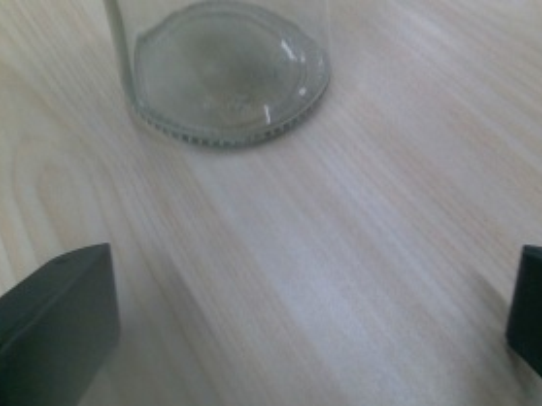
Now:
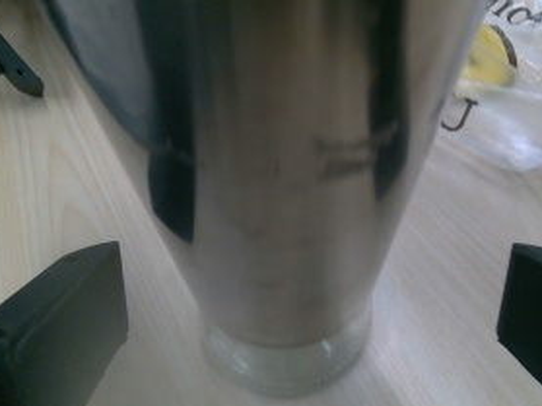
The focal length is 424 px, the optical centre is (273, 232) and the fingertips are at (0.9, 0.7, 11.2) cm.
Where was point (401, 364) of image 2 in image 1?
[371, 112]
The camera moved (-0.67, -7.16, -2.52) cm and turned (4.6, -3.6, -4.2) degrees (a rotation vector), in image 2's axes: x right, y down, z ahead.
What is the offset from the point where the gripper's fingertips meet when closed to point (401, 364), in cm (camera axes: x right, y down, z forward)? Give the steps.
In image 1: (371, 112)
Lens distortion: small
With the camera's turn undone = (371, 112) rotated by (-4.6, 3.6, 4.2) degrees = (405, 155)
Shift in y = 155 − 364 = -209 px
Pixels from centre = 155 − 232 = -77 px
Depth = (focal length × move down − pixels from centre × move ahead) ÷ shift = (424 × (-7.16) − (-77) × (-2.52)) ÷ (-209) = (-3035.84 − 194.04) ÷ (-209) = -3229.88 ÷ (-209) = 15.5 cm
Right of the camera = (x − centre x) × depth ÷ focal length = (401 − 273) × 15.5 ÷ 424 = 4.7 cm
Down from the camera = (y − centre y) × depth ÷ focal length = (364 − 232) × 15.5 ÷ 424 = 4.8 cm
From the fingertips = (right, down, depth) − fingertips = (4.7, 4.8, 15.5) − (0.9, 0.7, 11.2) = (3.8, 4.1, 4.3) cm
Between the fingers? no
